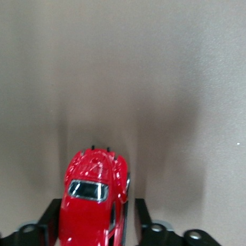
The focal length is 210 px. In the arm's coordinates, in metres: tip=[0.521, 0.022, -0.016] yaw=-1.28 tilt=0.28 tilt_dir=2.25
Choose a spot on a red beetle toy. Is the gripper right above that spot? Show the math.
Red beetle toy: at (93, 198)
Where the gripper would land: (98, 208)
Offset right in the picture ≈ 0.009 m, ignoring height (the point only appears left of the landing spot because of the viewpoint)
Offset up in the picture ≈ 0.027 m
Picture right, in the arm's axes = (cos(yaw), sin(yaw)) = (cos(-1.28), sin(-1.28)) = (0.287, -0.958)
Picture up, in the arm's axes = (-sin(yaw), cos(yaw)) = (0.958, 0.287)
Move = offset right × picture right + offset up × picture up = 0.009 × (0.287, -0.958) + 0.027 × (0.958, 0.287) = (0.028, -0.001) m
New position = tip + move = (0.521, 0.022) + (0.028, -0.001) = (0.549, 0.021) m
Distance to move = √(0.028² + (-0.001)²) = 0.028 m
Lined up (within 0.02 m)? 0.028 ≥ 0.02, so no
